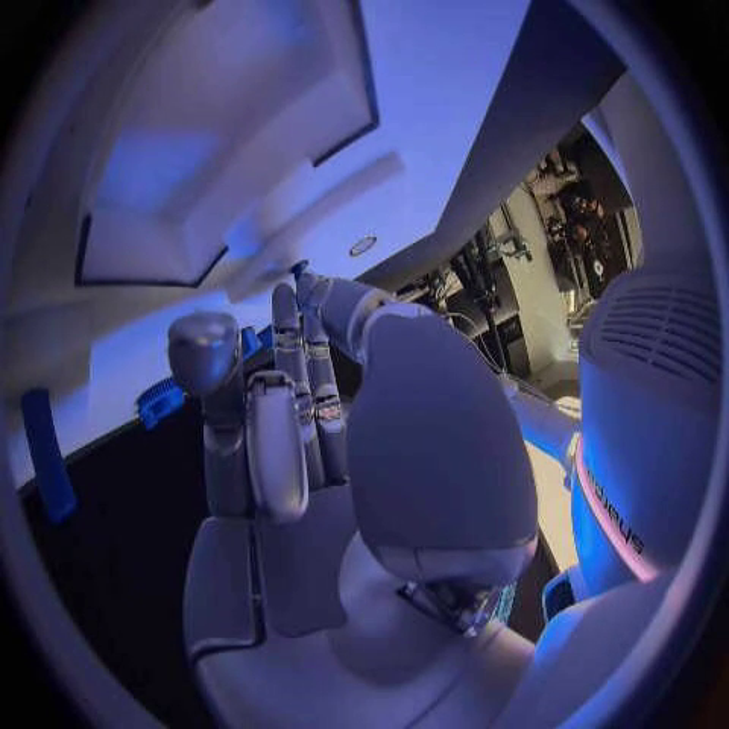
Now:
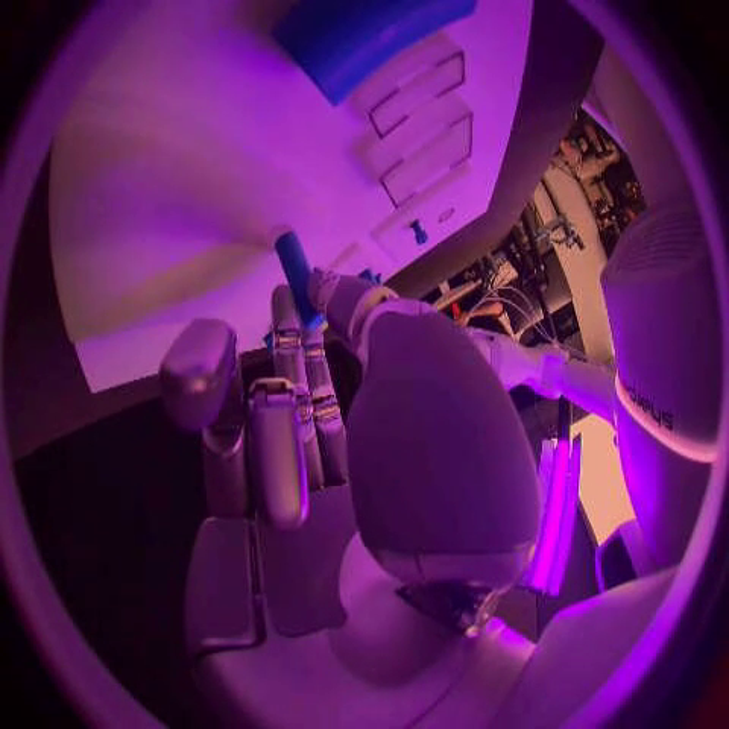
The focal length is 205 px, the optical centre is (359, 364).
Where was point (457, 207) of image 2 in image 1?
[386, 231]
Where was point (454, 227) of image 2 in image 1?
[386, 253]
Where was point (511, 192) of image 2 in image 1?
[469, 209]
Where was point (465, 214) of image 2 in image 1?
[401, 239]
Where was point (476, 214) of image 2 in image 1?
[418, 237]
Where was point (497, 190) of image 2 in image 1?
[451, 207]
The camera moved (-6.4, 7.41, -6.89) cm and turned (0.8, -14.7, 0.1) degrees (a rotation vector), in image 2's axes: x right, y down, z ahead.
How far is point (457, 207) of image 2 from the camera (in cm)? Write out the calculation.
In image 1: (386, 231)
Lens distortion: too large to triangulate
Depth by eye ≈ 21.1 cm
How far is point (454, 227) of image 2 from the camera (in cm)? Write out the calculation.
In image 1: (386, 253)
Lens distortion: too large to triangulate
Depth by eye ≈ 26.6 cm
